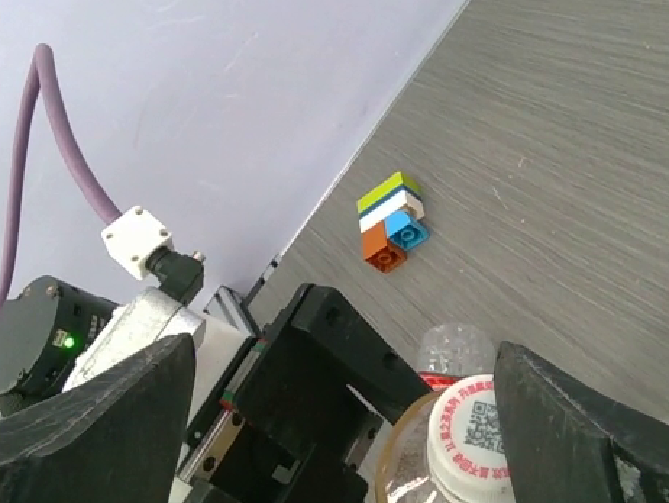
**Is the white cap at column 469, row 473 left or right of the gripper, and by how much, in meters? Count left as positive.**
-0.030

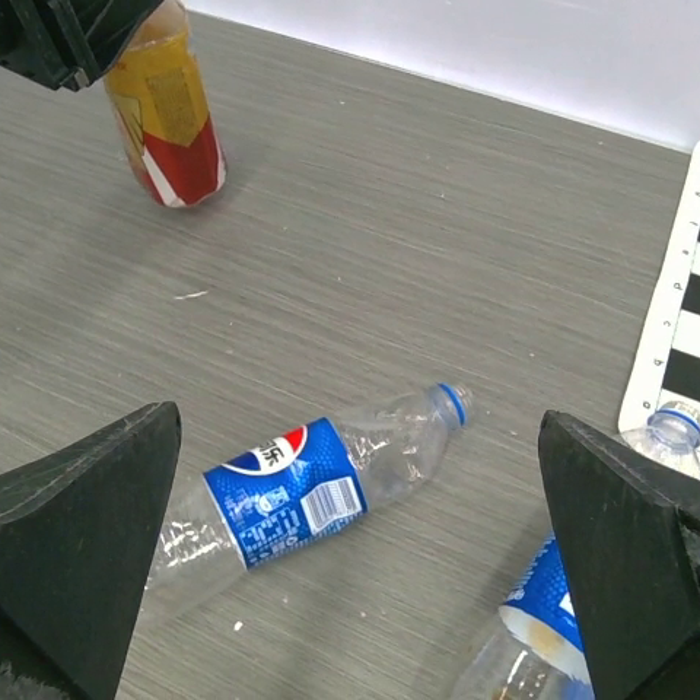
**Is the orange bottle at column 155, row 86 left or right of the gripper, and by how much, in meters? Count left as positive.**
0.137

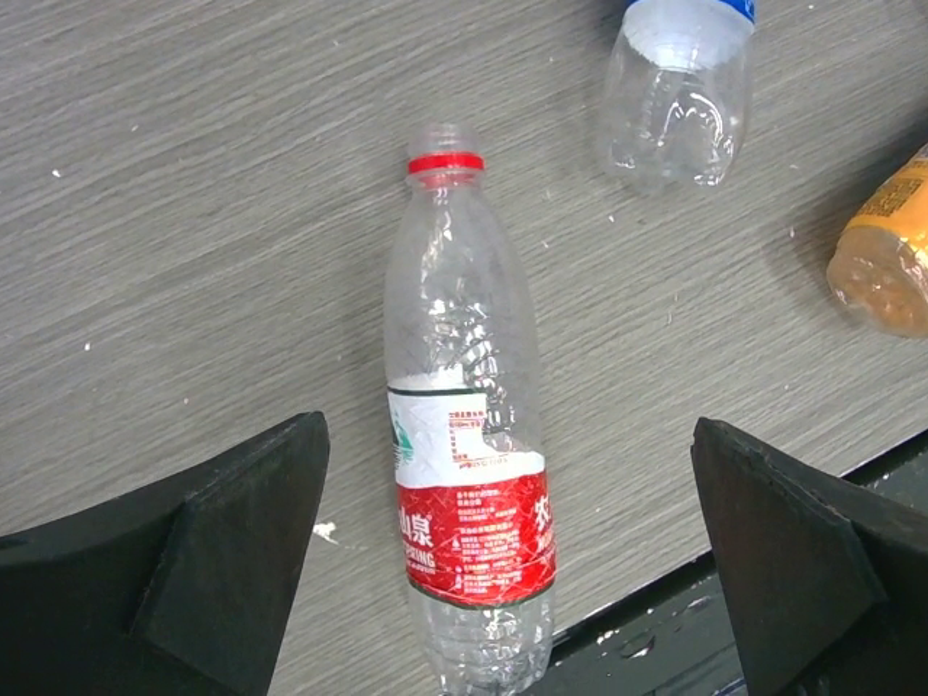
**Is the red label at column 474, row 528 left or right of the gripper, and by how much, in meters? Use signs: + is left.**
0.013

